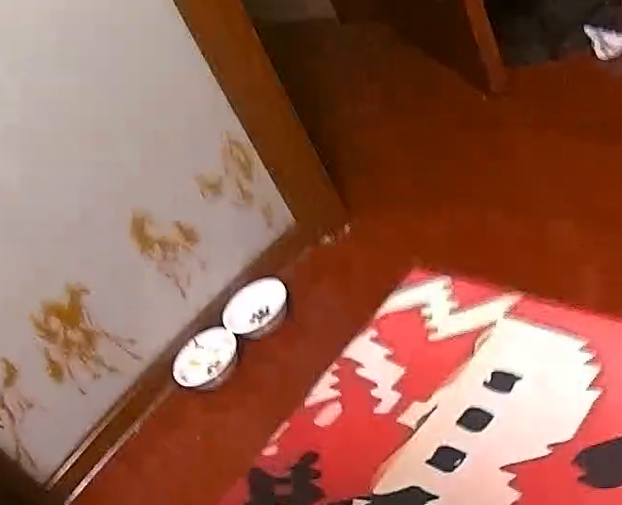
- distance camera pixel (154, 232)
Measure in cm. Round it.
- 119 cm
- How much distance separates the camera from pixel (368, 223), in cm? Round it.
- 129 cm
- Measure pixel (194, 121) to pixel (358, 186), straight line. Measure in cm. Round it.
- 38 cm
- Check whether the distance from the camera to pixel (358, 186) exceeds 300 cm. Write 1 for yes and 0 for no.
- 0
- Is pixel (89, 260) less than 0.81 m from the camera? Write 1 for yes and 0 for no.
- 0
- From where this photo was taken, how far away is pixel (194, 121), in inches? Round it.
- 47 in
